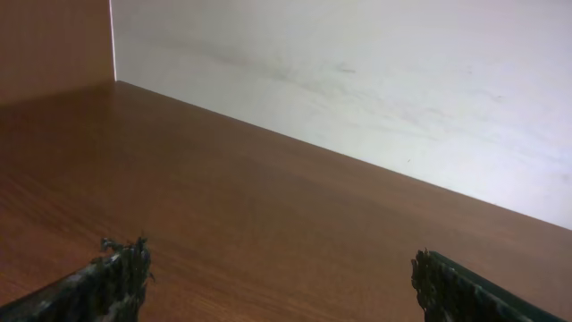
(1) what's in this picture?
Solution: a bare brown wooden surface with a whitish wall or panel behind it, and two dark gripper fingers poking in at the bottom corners.
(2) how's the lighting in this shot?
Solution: fairly dim
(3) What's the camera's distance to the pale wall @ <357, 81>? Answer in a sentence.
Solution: Relative to the camera, the pale wall @ <357, 81> sits at a depth of 56.1 cm.
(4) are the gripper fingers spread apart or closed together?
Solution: spread apart
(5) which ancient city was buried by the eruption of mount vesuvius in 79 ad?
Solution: pompeii
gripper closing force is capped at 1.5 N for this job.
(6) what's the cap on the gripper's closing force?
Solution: the closing force is capped at 1.5 N.
